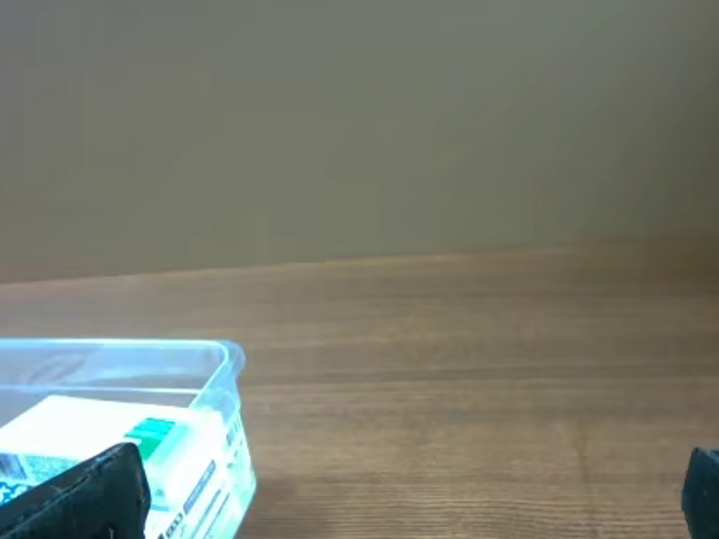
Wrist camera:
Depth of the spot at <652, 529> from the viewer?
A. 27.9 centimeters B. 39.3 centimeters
A. 27.9 centimeters
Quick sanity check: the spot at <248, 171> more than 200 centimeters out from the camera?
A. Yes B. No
B. No
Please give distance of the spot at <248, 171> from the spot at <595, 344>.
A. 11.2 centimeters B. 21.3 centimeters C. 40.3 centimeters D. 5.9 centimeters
C. 40.3 centimeters
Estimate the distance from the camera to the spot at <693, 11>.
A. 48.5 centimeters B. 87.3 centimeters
A. 48.5 centimeters
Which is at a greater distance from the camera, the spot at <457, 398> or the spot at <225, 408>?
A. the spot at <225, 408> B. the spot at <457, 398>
B. the spot at <457, 398>
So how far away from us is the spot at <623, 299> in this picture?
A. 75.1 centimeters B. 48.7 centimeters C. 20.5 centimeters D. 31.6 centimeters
B. 48.7 centimeters
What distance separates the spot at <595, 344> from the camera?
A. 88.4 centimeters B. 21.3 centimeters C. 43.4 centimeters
C. 43.4 centimeters
